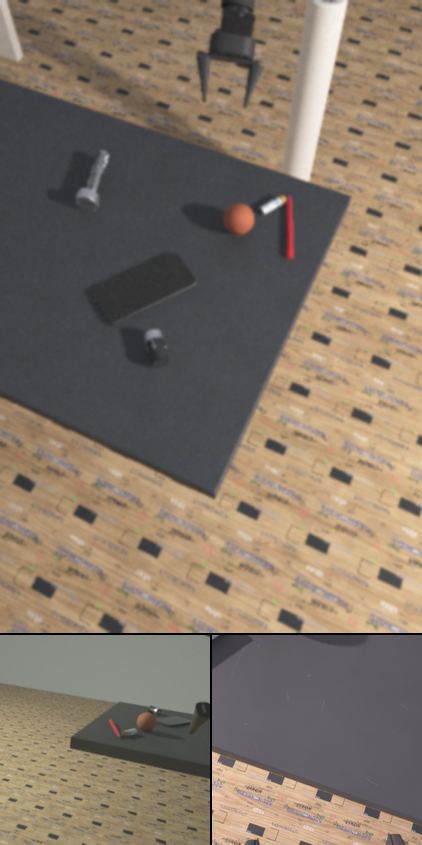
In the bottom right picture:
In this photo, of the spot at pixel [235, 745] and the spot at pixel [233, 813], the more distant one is the spot at pixel [233, 813].
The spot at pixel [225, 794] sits 0.875m from the camera.
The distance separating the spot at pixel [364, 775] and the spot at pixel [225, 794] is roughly 0.753m.
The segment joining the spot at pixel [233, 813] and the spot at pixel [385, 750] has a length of 0.751m.
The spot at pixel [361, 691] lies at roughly 0.244m from the camera.
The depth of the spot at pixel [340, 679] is 0.245m.
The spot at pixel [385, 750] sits 0.231m from the camera.
